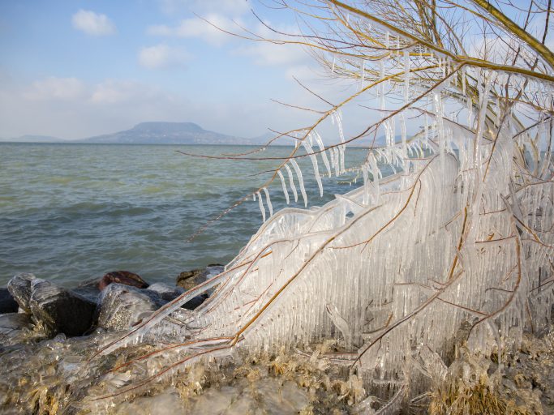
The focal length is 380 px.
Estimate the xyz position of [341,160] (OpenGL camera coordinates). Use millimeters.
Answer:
(322, 235, -1897)

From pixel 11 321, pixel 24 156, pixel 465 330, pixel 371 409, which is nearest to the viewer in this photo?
pixel 371 409

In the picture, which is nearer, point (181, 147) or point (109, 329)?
point (109, 329)

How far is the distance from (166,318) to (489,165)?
193 cm

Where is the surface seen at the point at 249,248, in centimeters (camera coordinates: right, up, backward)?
(-16, -25, -231)

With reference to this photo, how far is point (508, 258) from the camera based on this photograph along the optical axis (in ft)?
6.33

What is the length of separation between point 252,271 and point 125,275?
149 inches

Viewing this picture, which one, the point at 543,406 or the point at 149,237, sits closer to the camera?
the point at 543,406

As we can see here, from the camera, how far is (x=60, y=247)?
684 cm

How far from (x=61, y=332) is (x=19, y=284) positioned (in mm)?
814

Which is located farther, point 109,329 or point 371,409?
point 109,329

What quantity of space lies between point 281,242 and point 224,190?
11.3 m

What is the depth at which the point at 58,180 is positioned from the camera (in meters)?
14.2

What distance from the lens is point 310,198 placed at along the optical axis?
11.1 meters

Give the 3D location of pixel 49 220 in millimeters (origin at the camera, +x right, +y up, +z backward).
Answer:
(-4943, -275, -8469)

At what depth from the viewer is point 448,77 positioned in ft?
4.30

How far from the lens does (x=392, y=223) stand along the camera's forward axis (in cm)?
180

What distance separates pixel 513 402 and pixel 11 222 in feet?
30.3

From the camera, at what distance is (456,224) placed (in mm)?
1854

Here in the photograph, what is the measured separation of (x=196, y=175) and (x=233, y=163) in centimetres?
985

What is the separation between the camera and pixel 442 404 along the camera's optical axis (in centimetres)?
169

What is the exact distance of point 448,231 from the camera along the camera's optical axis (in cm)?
185

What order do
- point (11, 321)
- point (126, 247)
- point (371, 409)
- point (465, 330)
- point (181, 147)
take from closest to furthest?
point (371, 409) < point (465, 330) < point (11, 321) < point (126, 247) < point (181, 147)
